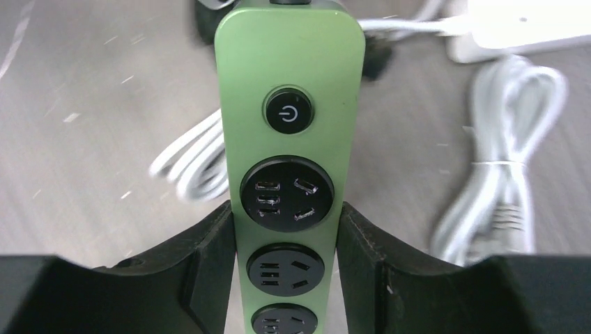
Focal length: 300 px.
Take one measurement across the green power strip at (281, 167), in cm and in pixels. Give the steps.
Real size: about 4.5 cm
Edge pixels: (228, 167), (347, 167)
Apparent size = 347 - 228 = 119 px
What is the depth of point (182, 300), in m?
0.070
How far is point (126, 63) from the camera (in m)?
0.244
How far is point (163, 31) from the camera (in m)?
0.241
